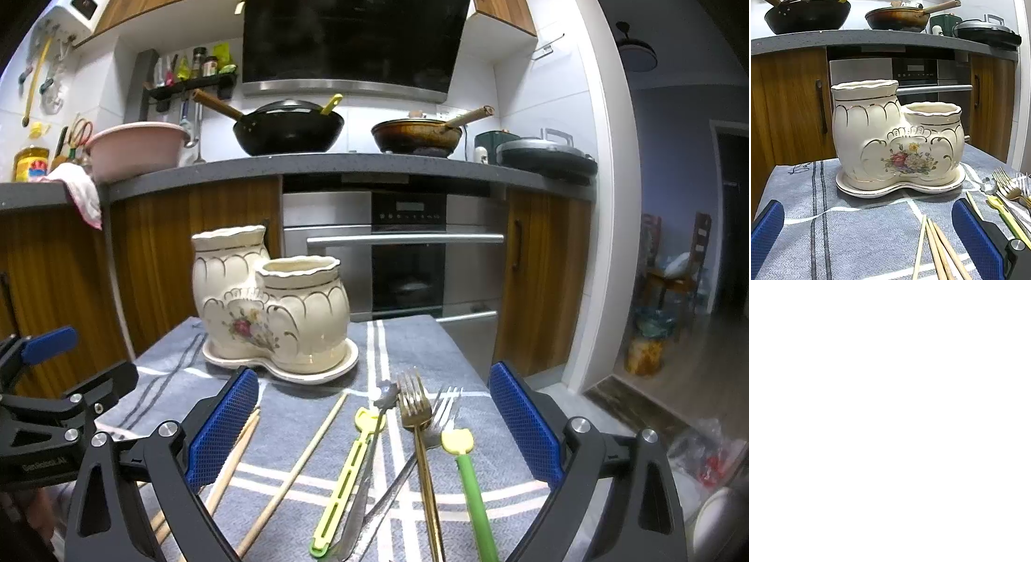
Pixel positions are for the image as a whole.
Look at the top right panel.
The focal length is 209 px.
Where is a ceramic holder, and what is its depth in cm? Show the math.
Position in the image: (897, 140)
Endpoints: (834, 141), (963, 133)
Size in the image = √((963 - 834)² + (141 - 133)²) = 129 px
Physical size ≈ 16.4 cm
Depth = focal length × physical size / size in the image = 209 × 16.4 / 129 = 26.6 cm
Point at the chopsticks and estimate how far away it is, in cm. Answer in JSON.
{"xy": [940, 265], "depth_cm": 16.5}
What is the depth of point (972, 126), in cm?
85.4
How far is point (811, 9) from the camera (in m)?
0.610
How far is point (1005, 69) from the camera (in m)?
0.874
